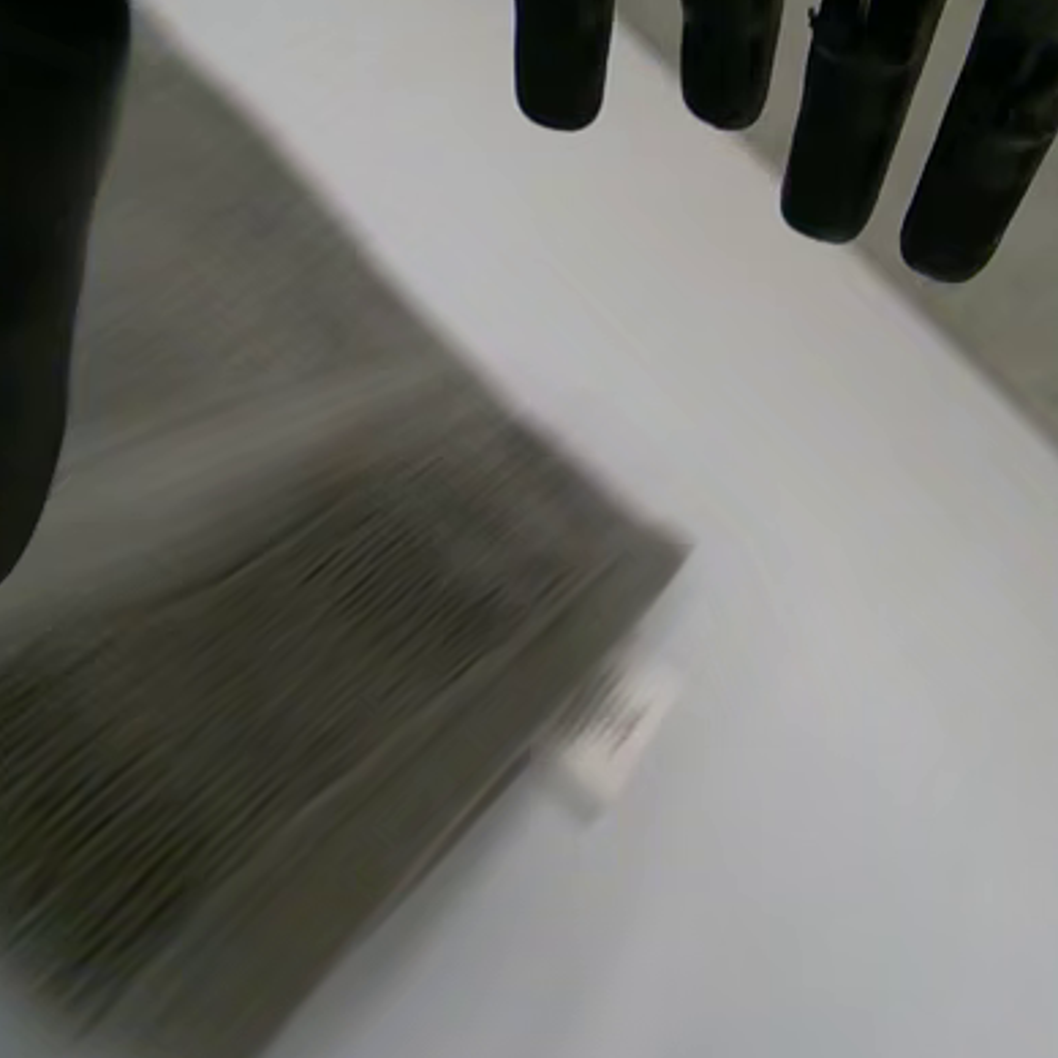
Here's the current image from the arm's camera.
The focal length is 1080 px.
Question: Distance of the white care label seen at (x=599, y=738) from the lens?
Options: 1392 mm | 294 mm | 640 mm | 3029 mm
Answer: 294 mm

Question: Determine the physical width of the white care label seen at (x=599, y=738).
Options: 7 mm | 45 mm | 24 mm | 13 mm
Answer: 24 mm

